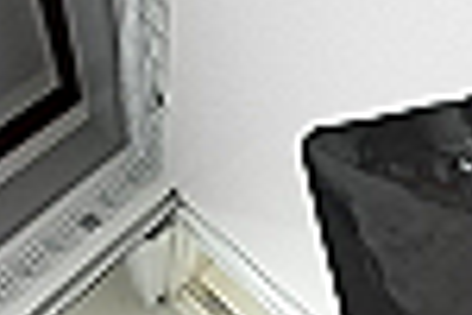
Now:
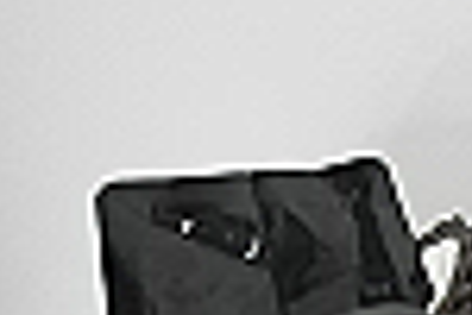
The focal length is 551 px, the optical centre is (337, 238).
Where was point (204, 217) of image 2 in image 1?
moved
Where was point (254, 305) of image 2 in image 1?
moved
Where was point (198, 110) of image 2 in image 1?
out of view
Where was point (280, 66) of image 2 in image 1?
out of view
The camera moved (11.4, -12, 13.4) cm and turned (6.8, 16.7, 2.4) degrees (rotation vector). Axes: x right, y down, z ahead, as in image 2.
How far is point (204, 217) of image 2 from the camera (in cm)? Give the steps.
In image 1: it moved, so can't triangulate
Depth by eye ≈ 21.7 cm
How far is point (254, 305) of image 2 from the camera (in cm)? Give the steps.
In image 1: it moved, so can't triangulate
Depth by eye ≈ 21.0 cm
